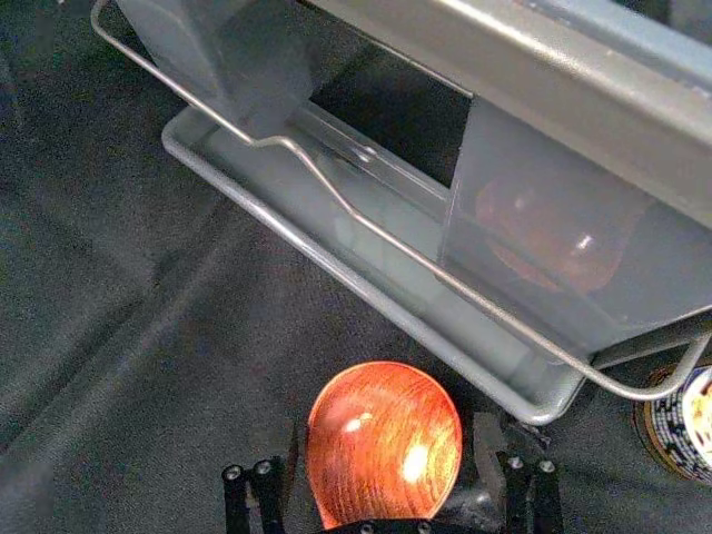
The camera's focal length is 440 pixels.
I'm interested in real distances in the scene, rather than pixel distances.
The distance from pixel [462, 415] to pixel [170, 327] is 5.6 inches.
Compared with pixel [534, 239], pixel [118, 101] is farther from the lens by 6.0 inches.
Relative to the camera, pixel [170, 327] sits at a depth of 8.3 inches.
In camera coordinates, pixel [577, 256] has a depth of 3.8 inches.
Of pixel [543, 403] and pixel [421, 282], the lower depth value goes to pixel [543, 403].
In this image, the depth of pixel [462, 415] is roughly 7.4 inches.
